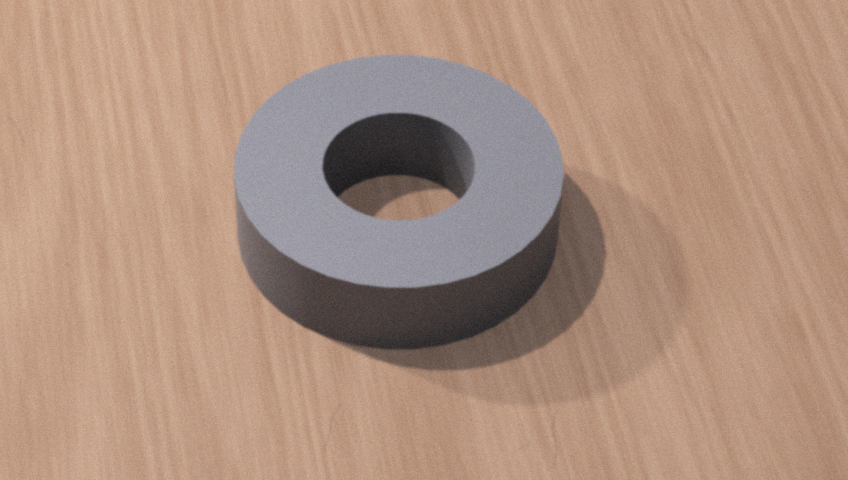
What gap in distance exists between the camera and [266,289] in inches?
18.09

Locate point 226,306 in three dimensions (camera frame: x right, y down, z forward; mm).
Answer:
(-41, 14, 460)

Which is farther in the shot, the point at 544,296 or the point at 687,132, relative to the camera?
the point at 687,132

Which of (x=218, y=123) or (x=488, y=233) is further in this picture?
(x=218, y=123)

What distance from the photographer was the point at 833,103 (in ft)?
1.66

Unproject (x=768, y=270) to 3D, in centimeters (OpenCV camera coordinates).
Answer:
(7.3, 0.6, 47.0)

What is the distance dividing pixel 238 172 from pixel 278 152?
0.01 m

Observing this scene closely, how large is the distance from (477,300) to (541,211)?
0.077 feet

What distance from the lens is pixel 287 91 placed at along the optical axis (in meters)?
0.48

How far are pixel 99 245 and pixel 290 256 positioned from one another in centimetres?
5.0

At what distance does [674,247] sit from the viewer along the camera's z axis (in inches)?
18.68

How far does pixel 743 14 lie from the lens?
527 mm

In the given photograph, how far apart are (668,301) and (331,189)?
3.01 inches

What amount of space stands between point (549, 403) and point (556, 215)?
41 millimetres

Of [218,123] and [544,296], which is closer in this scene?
[544,296]

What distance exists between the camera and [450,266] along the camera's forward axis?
44.4 cm

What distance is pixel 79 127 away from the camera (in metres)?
0.50

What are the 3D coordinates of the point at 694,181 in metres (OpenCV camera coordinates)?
(0.060, -0.013, 0.488)

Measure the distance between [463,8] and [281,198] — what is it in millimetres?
93

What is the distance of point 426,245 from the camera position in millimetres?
447

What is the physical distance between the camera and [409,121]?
1.560ft
